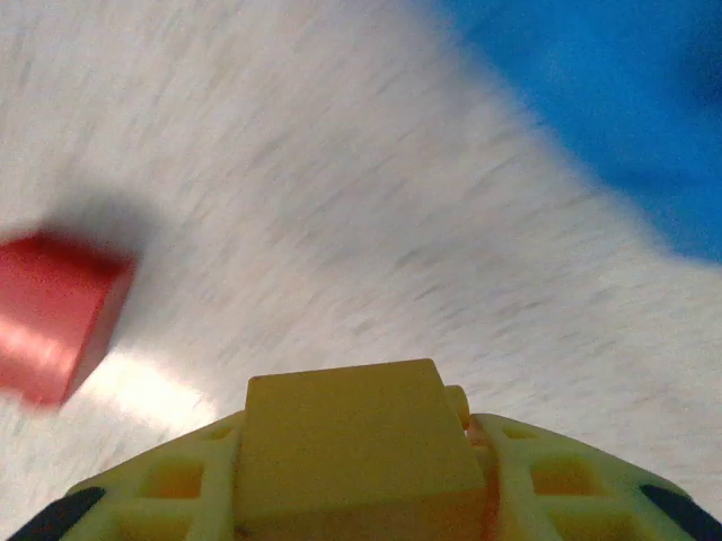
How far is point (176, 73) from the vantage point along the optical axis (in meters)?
0.135

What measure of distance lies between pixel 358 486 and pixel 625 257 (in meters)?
0.166

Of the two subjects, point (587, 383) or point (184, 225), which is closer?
point (184, 225)

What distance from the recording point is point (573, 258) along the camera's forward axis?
0.178 metres

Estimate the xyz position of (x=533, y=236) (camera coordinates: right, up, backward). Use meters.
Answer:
(0.067, 0.015, -0.172)

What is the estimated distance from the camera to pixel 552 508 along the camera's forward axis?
57 mm

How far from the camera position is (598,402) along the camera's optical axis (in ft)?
0.649

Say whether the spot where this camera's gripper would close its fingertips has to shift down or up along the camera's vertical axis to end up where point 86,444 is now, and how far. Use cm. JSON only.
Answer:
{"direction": "down", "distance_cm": 2.6}

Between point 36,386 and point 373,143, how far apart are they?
0.403 ft

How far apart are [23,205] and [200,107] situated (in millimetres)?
62

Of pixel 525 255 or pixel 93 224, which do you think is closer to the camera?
pixel 93 224

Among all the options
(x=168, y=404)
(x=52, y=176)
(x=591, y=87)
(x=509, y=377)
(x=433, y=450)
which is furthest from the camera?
(x=509, y=377)

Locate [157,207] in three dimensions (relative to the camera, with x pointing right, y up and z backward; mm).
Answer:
(-67, 22, -143)

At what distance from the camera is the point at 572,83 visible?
108 mm

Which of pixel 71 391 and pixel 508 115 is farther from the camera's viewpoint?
pixel 508 115

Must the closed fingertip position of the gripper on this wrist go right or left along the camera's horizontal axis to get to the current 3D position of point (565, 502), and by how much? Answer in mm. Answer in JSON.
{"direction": "right", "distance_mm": 26}

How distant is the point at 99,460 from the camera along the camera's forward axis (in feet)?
0.519

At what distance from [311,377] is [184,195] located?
0.089 meters

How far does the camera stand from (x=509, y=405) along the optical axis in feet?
0.618

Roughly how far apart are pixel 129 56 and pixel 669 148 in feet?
0.504

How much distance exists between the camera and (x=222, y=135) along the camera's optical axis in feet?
0.465

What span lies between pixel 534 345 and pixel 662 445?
0.096m

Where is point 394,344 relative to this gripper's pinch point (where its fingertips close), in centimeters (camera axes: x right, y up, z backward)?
(1.1, 0.8, -7.8)

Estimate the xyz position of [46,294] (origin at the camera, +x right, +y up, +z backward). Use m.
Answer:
(-0.081, -0.005, -0.112)

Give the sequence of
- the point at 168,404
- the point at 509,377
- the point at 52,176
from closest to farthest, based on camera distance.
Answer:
the point at 52,176
the point at 168,404
the point at 509,377

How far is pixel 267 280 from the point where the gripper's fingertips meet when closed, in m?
0.079

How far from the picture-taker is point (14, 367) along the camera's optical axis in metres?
0.114
